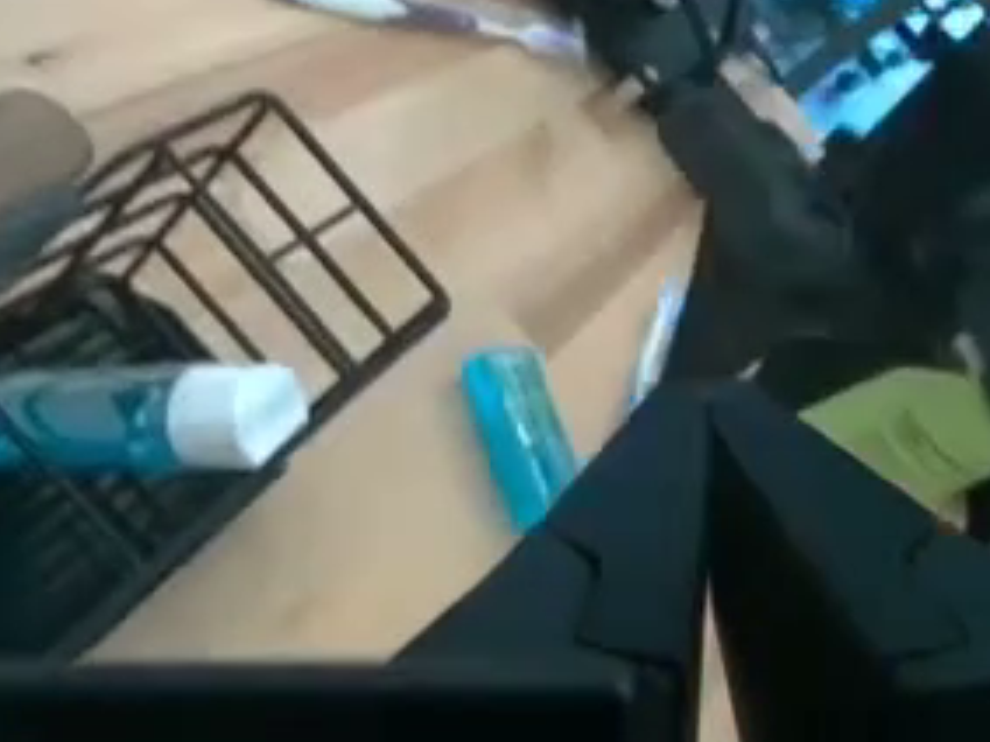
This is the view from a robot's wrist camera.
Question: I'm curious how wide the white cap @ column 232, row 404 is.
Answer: roughly 21 millimeters

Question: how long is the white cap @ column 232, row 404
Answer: I'd say 29 millimeters.

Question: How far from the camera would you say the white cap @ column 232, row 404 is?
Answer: I'd estimate 239 millimeters.

